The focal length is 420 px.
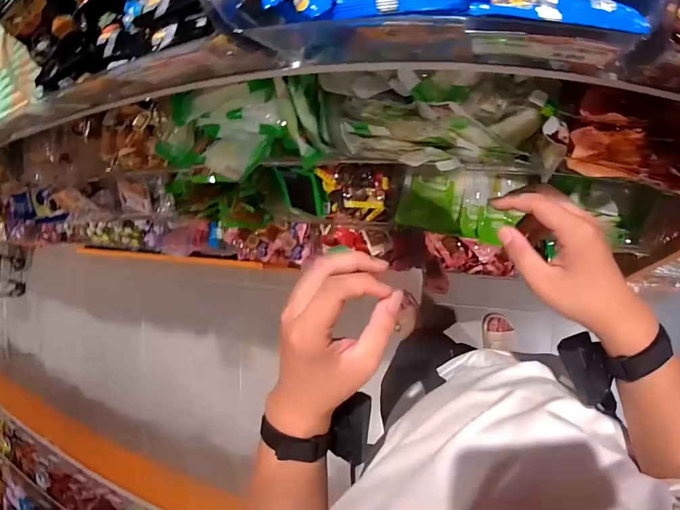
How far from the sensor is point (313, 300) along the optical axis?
285 millimetres

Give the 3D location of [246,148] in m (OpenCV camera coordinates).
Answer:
(-0.122, -0.136, 0.514)

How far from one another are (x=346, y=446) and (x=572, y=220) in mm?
285

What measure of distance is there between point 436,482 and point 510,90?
356mm

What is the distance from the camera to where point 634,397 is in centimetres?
27.9

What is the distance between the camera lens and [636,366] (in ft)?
0.898

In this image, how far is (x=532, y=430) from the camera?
0.968 feet

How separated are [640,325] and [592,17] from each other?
0.811 ft

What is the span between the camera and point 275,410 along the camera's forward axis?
33.4cm

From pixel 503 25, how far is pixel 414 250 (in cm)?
79.0

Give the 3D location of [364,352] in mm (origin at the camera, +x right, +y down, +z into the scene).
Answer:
(18, 73, 305)

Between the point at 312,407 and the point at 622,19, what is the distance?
0.336 metres

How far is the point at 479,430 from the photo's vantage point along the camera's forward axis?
308 mm

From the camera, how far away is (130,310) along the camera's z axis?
1953 millimetres

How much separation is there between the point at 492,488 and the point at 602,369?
154mm

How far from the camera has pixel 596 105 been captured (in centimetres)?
32.3

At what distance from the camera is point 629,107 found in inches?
11.77

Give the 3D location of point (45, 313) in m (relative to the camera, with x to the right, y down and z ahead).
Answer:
(-1.971, 0.334, 2.210)
